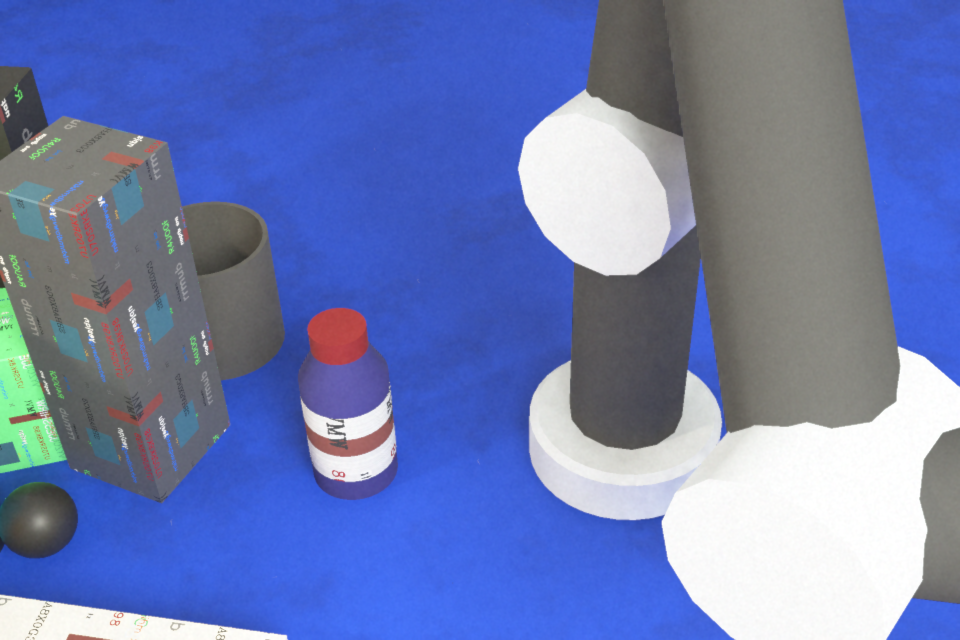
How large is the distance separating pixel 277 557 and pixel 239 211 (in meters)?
0.226

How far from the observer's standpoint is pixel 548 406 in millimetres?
665

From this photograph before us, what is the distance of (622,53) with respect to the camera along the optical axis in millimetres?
494

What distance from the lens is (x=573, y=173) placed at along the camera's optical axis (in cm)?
52.9

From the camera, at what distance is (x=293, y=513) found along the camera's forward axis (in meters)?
0.656

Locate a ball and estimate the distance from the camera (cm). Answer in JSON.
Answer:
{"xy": [38, 520], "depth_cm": 61.3}

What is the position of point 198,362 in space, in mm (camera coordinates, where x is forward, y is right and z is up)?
(660, -155, -23)

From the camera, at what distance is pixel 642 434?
63.3 centimetres

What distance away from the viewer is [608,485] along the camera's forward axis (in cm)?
62.7

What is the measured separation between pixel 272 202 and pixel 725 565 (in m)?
0.563

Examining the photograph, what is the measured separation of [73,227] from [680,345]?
29.7 cm

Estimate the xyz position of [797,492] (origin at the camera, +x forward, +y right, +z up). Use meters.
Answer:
(0.371, 0.098, -0.053)

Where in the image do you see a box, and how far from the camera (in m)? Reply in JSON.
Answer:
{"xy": [110, 304], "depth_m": 0.576}

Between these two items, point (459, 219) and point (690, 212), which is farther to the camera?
point (459, 219)

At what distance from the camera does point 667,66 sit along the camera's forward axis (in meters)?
0.489

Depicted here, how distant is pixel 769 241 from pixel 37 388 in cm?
42.7

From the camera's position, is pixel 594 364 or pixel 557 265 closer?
pixel 594 364

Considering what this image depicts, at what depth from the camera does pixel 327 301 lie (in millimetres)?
796

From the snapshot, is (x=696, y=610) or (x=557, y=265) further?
(x=557, y=265)
